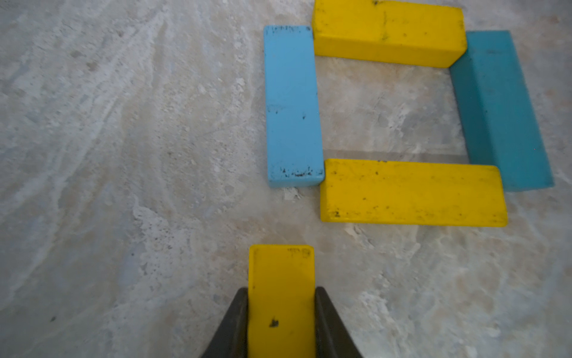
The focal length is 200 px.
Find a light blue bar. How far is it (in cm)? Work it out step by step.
Location: (292, 106)
Edge pixels: (291, 25), (296, 186)
Apparent span = √((296 − 291)² + (186 − 25)²) = 161 px
Actual span ≈ 8.7 cm
Depth = focal length × actual span / apparent span = 200 × 8.7 / 161 = 10.8 cm
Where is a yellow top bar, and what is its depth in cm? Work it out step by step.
Location: (388, 31)
Edge pixels: (311, 24), (466, 39)
Apparent span = √((466 − 311)² + (39 − 24)²) = 156 px
Actual span ≈ 9.2 cm
Depth = focal length × actual span / apparent span = 200 × 9.2 / 156 = 11.8 cm
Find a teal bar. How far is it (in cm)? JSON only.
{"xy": [501, 108], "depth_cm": 11.1}
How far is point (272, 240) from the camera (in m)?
0.11
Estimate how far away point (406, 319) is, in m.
0.10
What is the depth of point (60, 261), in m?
0.10
